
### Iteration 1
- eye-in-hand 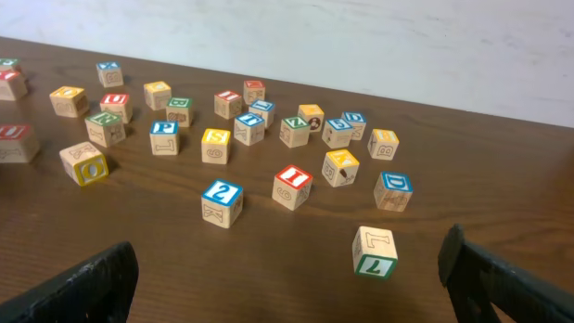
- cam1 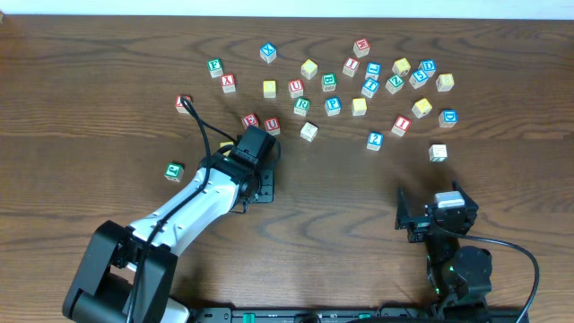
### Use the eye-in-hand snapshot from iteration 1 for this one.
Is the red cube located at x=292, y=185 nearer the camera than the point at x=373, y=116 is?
Yes.

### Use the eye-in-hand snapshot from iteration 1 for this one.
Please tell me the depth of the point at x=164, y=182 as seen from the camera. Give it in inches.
12.8 inches.


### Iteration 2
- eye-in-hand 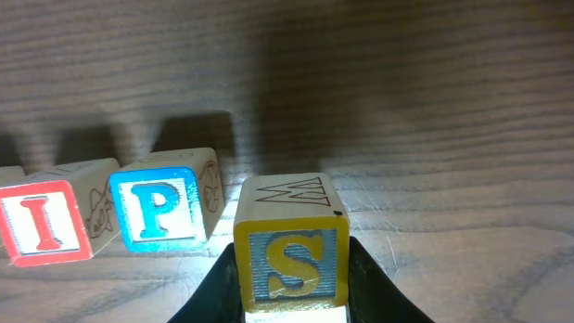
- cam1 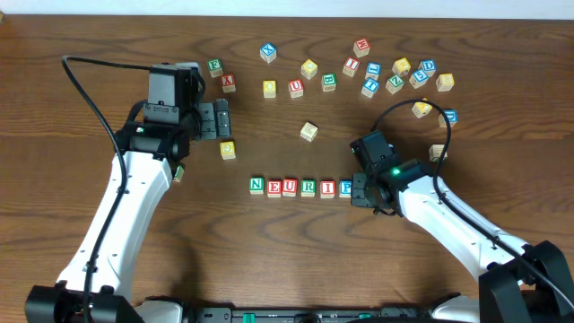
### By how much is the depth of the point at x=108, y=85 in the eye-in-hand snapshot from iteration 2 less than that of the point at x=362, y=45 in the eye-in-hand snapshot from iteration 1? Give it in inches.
16.6 inches.

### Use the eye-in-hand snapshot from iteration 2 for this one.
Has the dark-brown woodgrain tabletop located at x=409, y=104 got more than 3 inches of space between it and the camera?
Yes.

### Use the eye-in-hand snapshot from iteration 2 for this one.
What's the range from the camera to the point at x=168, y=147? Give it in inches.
5.0 inches.

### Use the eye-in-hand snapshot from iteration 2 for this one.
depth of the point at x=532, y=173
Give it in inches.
5.0 inches.

